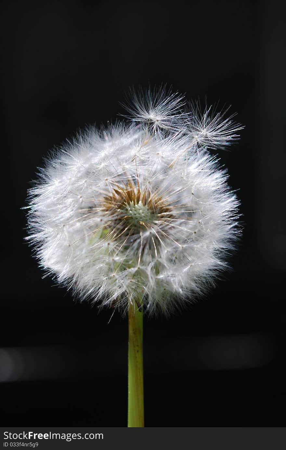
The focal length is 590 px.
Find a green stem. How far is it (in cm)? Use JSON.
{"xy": [135, 368], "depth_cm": 12.2}
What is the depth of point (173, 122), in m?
0.134
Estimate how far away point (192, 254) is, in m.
0.125
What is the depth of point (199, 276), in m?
0.128
